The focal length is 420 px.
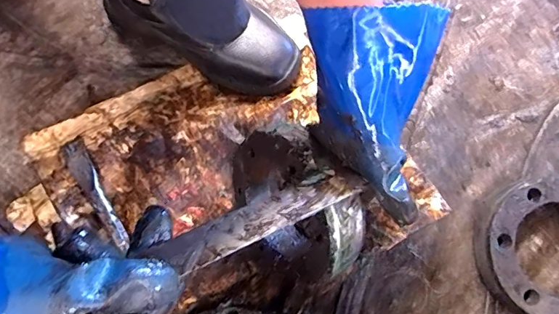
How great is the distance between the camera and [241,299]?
493 mm

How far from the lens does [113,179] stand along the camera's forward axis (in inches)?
20.09

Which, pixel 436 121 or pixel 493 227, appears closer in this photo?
pixel 493 227

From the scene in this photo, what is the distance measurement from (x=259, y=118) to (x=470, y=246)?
0.979ft

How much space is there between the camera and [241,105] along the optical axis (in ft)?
1.720

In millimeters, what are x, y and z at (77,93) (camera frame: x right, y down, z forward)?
(-255, -81, 534)

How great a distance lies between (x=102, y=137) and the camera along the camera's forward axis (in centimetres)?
51.3

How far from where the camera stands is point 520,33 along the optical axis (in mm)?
545

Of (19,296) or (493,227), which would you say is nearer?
(19,296)

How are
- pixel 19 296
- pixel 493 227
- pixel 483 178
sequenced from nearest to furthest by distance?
pixel 19 296, pixel 493 227, pixel 483 178

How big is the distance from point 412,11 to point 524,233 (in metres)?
0.345

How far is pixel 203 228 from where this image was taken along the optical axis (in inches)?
12.63

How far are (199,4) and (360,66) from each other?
139 millimetres

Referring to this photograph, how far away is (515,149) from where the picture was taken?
521mm

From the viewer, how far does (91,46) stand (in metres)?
0.548

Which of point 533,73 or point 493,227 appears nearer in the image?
point 493,227

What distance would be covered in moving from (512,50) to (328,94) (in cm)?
33.7

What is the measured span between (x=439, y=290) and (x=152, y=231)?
355 millimetres

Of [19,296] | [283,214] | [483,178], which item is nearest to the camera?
[19,296]

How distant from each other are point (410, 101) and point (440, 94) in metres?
0.205

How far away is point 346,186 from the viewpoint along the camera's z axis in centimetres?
36.0

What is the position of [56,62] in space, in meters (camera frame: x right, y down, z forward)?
(-0.287, -0.123, 0.545)

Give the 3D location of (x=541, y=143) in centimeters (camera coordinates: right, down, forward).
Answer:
(32.8, -1.7, 51.9)
